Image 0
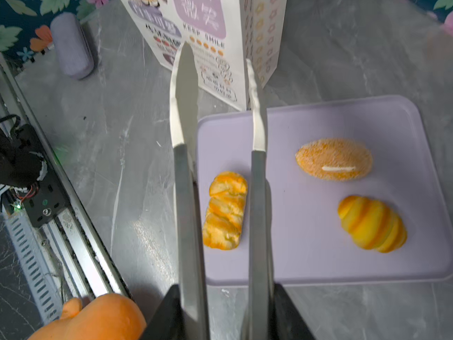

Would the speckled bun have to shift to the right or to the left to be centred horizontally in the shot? left
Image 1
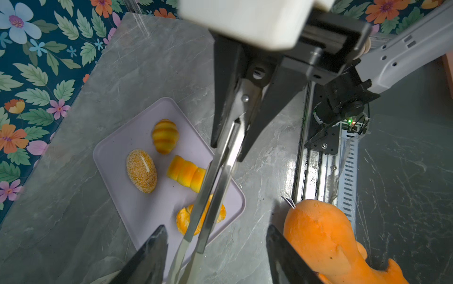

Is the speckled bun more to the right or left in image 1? left
